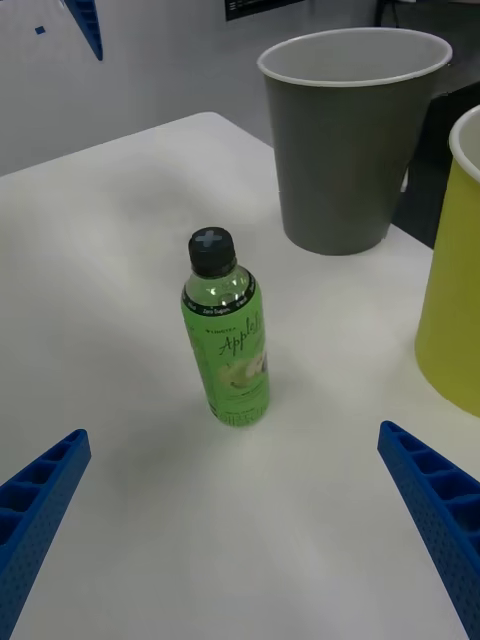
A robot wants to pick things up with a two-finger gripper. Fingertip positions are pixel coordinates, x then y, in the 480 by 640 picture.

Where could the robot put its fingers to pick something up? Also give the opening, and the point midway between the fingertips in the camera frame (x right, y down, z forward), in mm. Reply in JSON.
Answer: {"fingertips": [[176, 267], [258, 278]], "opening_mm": 63, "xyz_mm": [-15, -36, 285]}

